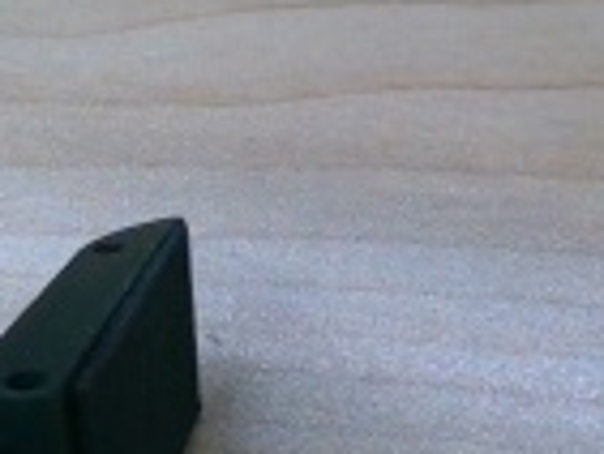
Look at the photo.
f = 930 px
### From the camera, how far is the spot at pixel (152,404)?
roughly 0.082 metres

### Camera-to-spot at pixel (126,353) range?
roughly 0.076 metres

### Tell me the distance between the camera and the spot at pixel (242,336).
roughly 0.114 metres

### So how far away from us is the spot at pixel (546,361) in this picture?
roughly 0.109 metres

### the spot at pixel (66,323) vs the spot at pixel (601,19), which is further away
the spot at pixel (601,19)

